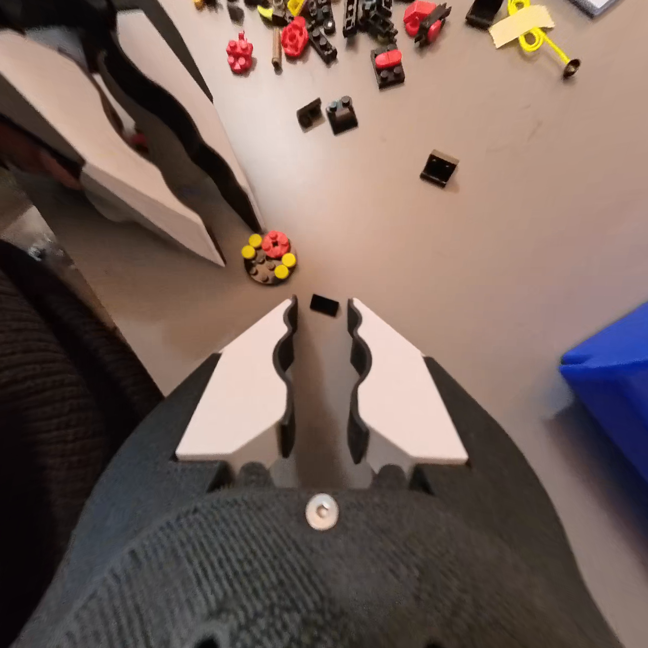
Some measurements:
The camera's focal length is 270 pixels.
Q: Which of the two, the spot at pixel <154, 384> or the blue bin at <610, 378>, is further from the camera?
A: the spot at pixel <154, 384>
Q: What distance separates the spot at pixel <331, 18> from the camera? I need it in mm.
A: 174 millimetres
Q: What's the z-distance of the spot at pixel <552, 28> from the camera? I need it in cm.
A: 16.1 centimetres
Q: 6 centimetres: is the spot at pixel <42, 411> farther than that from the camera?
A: yes
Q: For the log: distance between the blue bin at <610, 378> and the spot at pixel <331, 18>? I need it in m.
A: 0.247 metres
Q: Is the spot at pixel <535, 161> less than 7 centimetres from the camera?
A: no
